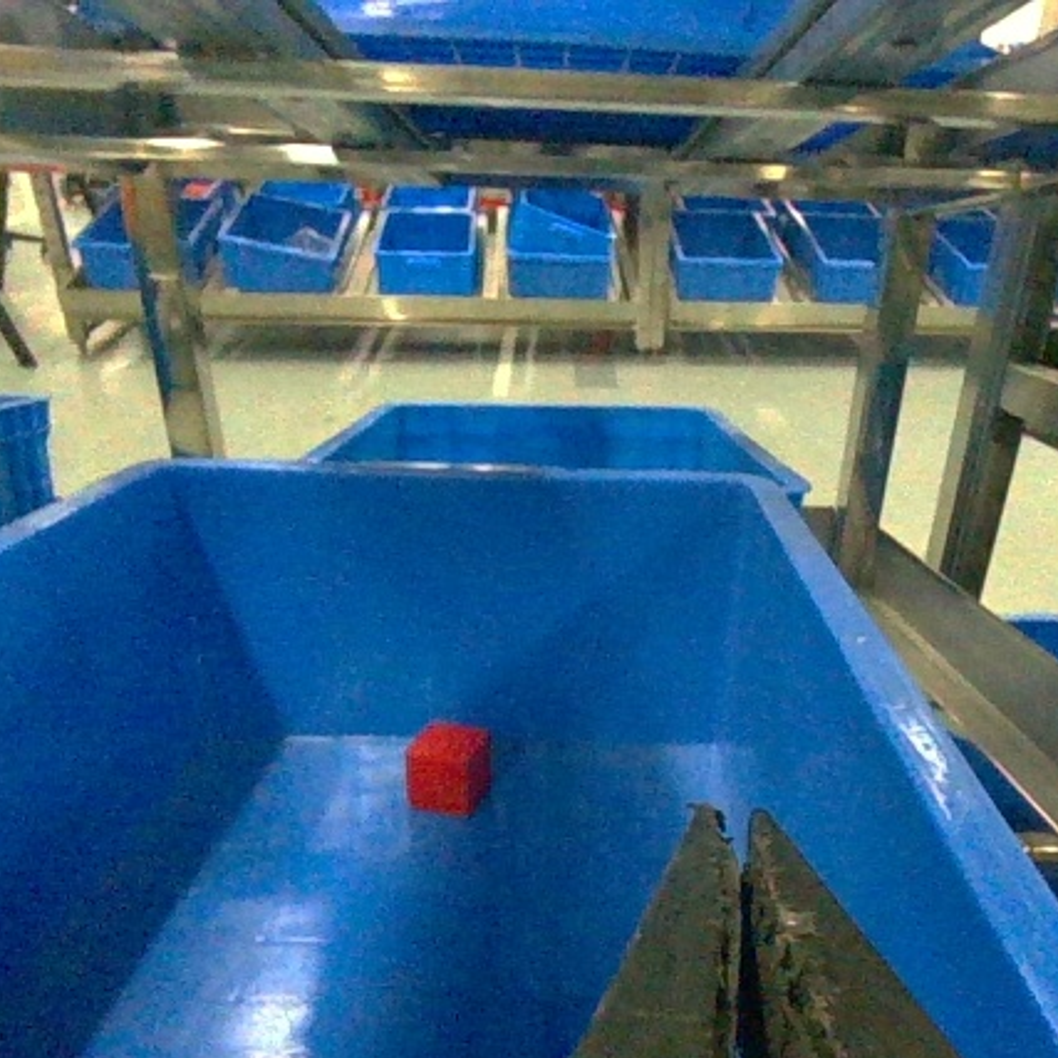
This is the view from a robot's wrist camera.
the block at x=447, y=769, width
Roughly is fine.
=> roughly 5 cm
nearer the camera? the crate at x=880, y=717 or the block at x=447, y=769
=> the crate
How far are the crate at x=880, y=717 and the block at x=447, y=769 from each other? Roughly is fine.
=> roughly 30 cm
